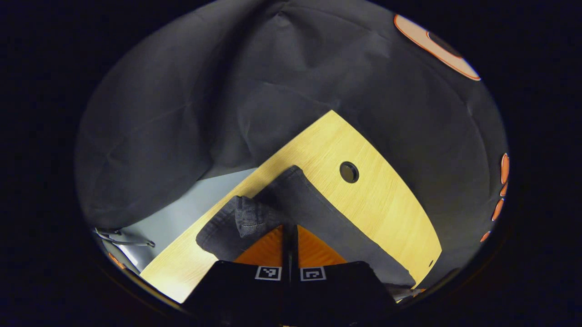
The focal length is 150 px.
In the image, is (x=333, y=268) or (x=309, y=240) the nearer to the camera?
(x=333, y=268)

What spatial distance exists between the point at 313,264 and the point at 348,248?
0.242 m

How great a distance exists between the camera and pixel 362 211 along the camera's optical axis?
0.978 feet

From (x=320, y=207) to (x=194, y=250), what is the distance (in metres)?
0.249

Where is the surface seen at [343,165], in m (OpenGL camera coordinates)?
(0.130, 0.002, -0.338)

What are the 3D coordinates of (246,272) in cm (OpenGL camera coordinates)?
(-2.5, -6.9, -6.0)

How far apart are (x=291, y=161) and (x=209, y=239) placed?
0.224 m

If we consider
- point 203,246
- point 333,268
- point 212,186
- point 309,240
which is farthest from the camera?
point 212,186

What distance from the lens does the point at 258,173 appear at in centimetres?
25.9

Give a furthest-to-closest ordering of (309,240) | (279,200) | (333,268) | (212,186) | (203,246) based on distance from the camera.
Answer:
(212,186) > (279,200) > (203,246) > (309,240) > (333,268)

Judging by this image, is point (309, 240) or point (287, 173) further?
point (287, 173)

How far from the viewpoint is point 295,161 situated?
29.9 centimetres

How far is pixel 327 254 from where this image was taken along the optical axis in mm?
88

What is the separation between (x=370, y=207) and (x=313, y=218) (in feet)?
0.540

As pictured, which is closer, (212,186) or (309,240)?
(309,240)

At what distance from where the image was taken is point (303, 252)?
92 millimetres

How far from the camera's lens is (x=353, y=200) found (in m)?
0.303

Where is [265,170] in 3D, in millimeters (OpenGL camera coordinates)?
(-47, -8, -268)

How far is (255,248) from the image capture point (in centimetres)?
9.6

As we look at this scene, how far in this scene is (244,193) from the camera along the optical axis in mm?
234

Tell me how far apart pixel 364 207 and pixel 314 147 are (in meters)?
0.204

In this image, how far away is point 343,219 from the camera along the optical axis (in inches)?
10.78

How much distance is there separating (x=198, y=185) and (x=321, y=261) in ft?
3.542
